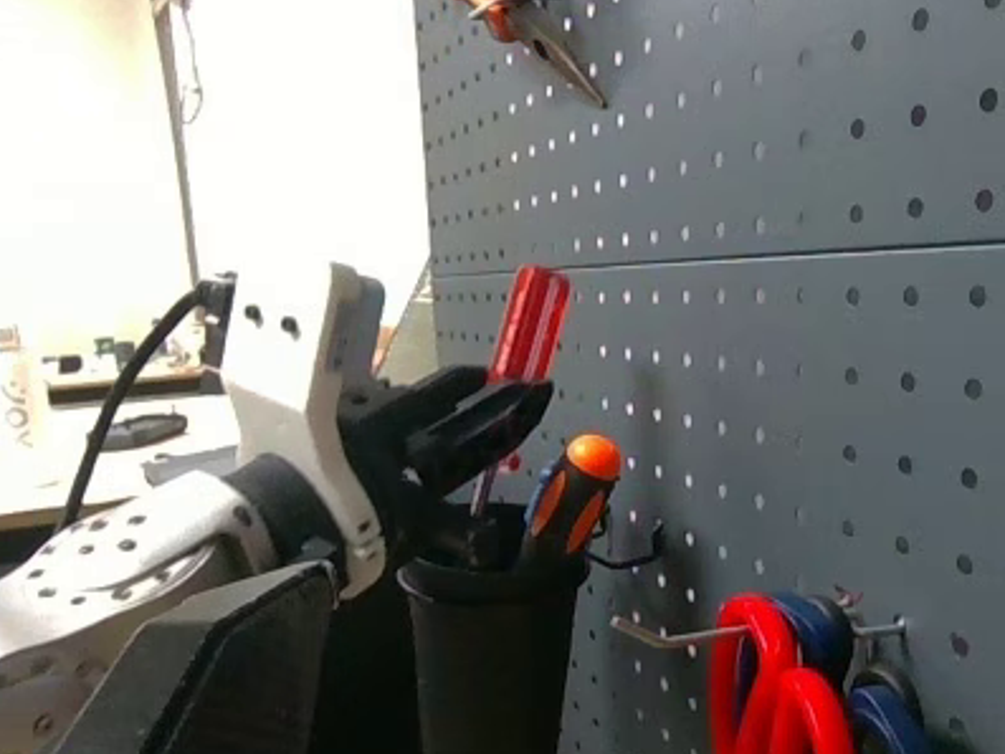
Q1. The screwdriver @ [575, 487]: how wide?
A1. about 27 mm

